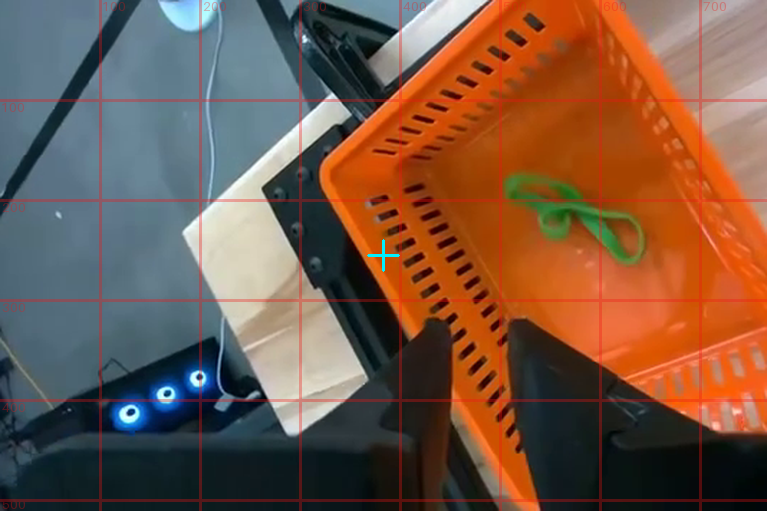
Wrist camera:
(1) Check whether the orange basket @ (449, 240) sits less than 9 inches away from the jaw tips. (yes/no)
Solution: Yes
